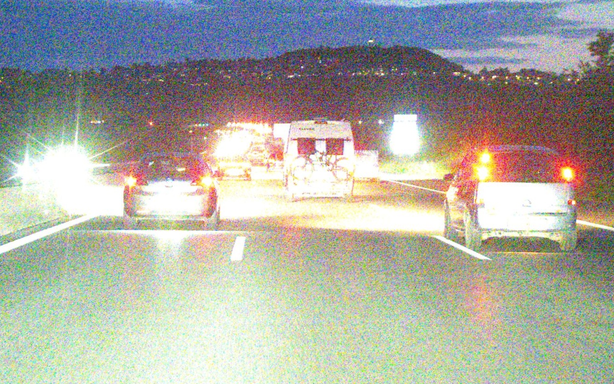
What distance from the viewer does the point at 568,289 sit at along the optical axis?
58.3 ft

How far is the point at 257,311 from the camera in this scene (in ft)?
49.4

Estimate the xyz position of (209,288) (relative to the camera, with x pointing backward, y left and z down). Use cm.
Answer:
(-1742, 106, 104)

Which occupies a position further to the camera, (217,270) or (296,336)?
(217,270)

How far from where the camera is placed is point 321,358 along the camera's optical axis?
11.9 m

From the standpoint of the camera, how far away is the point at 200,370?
437 inches

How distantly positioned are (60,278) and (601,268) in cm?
722

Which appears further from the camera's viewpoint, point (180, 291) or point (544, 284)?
point (544, 284)

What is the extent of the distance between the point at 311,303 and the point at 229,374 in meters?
5.19

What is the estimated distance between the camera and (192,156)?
29.2m

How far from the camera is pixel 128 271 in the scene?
770 inches

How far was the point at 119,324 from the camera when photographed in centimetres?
1374

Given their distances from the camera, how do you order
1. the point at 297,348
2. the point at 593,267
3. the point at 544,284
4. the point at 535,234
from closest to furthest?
the point at 297,348 → the point at 544,284 → the point at 593,267 → the point at 535,234

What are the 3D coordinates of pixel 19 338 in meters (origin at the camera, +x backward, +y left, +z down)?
(-12.68, 2.28, 1.16)

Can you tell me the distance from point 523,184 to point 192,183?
24.7 ft

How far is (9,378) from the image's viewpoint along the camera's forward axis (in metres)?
10.5

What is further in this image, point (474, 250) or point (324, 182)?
point (324, 182)

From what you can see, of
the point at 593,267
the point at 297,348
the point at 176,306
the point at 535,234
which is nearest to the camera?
the point at 297,348

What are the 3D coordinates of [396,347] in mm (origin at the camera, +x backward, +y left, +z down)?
(-12498, -697, 1200)

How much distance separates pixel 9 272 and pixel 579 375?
391 inches

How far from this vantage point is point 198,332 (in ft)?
43.8

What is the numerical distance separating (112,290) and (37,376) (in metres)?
6.51

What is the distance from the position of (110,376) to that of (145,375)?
9.5 inches
